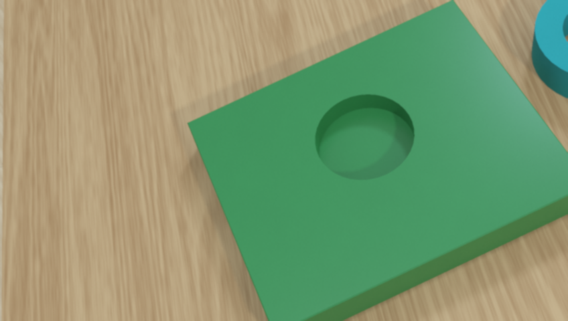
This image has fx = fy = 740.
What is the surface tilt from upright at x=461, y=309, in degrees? 90
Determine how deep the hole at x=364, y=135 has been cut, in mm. 11
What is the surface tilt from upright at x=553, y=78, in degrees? 0
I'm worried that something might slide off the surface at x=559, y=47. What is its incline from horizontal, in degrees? 0
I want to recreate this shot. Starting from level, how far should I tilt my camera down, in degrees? 59
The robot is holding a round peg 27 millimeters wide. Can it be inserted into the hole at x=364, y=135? yep
